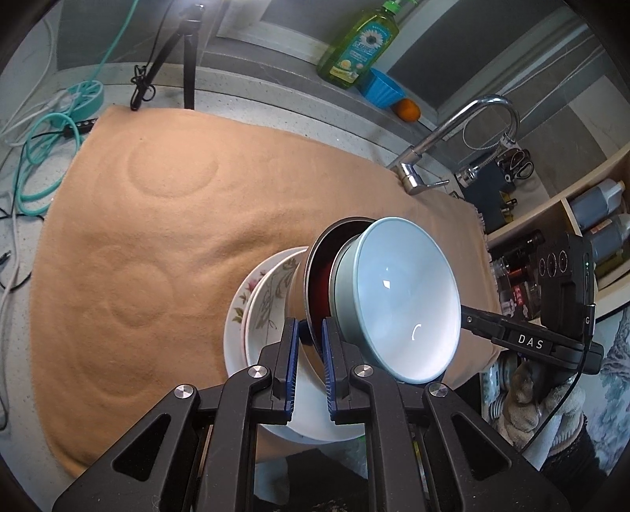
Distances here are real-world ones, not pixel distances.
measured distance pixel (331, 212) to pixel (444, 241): 11.9 inches
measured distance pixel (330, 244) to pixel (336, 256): 0.4 inches
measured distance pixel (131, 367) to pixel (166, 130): 11.3 inches
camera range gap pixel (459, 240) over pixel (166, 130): 10.9 inches
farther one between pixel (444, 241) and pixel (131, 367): pixel (444, 241)
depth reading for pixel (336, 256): 5.7 inches
